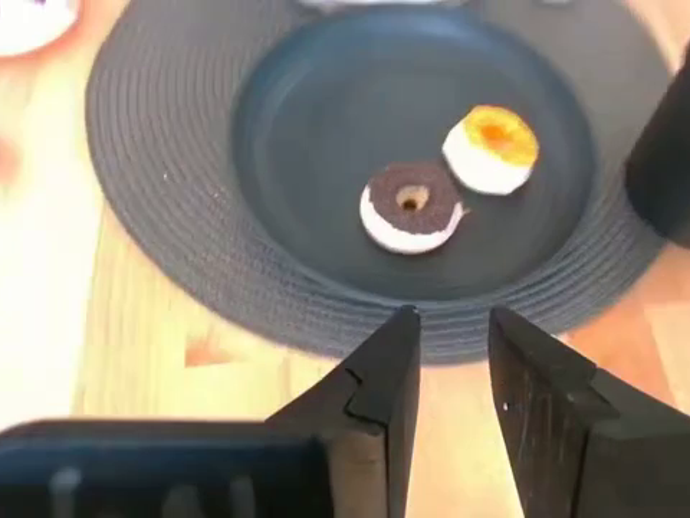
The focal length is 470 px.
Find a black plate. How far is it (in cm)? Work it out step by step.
Location: (358, 95)
Edge pixels: (235, 154), (594, 154)
Apparent size = 594 - 235 = 359 px
Real size ~ 19.1 cm
Depth = focal length * real size / apparent size = 470 * 19.1 / 359 = 25.0 cm
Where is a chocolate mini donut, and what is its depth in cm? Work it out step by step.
Location: (411, 210)
Edge pixels: (366, 227), (454, 188)
Apparent size = sqrt((454 - 366)**2 + (227 - 188)**2) = 96 px
Real size ~ 4.9 cm
Depth = focal length * real size / apparent size = 470 * 4.9 / 96 = 24.0 cm
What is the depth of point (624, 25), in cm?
33.8
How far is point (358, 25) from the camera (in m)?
0.277
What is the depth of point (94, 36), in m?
0.287
